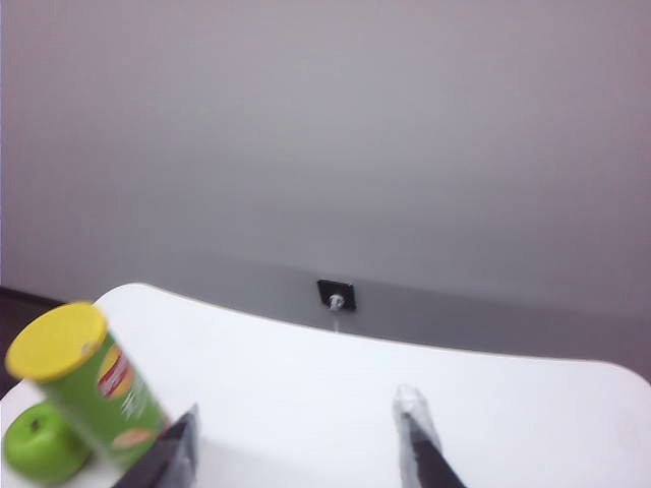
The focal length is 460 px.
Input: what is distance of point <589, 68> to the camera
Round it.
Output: ~60 centimeters.
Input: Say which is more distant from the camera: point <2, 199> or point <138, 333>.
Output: Point <2, 199>.
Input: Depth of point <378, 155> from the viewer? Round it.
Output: ~79 centimeters.
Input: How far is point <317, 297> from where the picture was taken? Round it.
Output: ~109 centimeters.
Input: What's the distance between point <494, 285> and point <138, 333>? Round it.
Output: ~62 centimeters.
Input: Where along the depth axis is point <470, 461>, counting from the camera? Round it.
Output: ~44 centimeters.
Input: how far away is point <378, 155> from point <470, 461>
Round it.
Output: ~50 centimeters.
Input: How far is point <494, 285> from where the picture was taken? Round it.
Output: ~88 centimeters.
